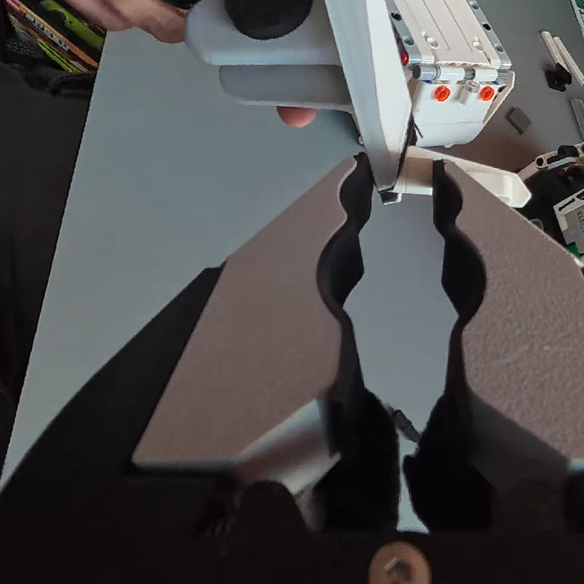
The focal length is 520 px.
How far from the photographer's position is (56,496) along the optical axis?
2.82 inches

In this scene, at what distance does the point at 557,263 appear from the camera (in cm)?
8.7

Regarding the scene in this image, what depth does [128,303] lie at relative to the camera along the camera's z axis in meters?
0.225

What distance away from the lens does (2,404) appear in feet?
1.193

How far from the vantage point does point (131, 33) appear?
0.841 feet

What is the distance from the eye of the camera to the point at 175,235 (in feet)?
0.780
